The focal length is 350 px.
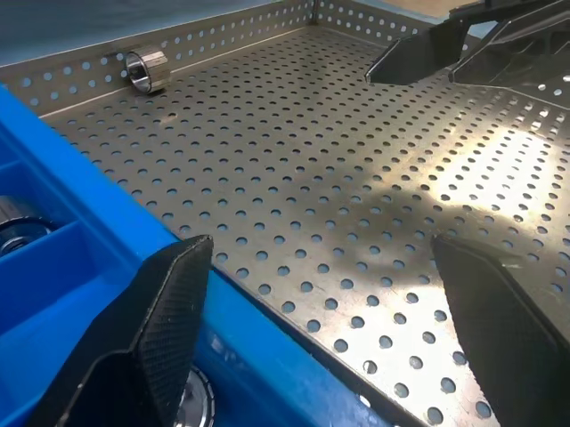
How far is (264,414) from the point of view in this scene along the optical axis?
0.098 metres

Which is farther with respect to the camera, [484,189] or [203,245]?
[484,189]

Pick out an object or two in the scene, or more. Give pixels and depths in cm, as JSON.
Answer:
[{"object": "metal rollers", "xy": [144, 70], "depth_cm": 30.7}]

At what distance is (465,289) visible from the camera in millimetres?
84

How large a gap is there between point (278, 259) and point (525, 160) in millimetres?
234

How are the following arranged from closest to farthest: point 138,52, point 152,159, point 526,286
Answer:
point 526,286 < point 152,159 < point 138,52

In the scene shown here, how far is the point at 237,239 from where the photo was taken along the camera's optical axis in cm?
19.8

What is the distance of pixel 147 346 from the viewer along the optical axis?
0.205 feet

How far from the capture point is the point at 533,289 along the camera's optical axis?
0.218 feet

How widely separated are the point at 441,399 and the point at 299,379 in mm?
84

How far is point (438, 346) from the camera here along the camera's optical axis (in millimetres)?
159

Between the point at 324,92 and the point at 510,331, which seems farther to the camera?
the point at 324,92

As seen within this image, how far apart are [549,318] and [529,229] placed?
19.7 centimetres

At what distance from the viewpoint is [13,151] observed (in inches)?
6.49

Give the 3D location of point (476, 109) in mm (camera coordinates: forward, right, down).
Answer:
(340, 191, -106)

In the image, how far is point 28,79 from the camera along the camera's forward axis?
25.4 centimetres

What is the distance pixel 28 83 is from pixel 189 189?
15.6 cm

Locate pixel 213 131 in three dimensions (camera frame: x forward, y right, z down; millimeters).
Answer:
(275, -55, -68)
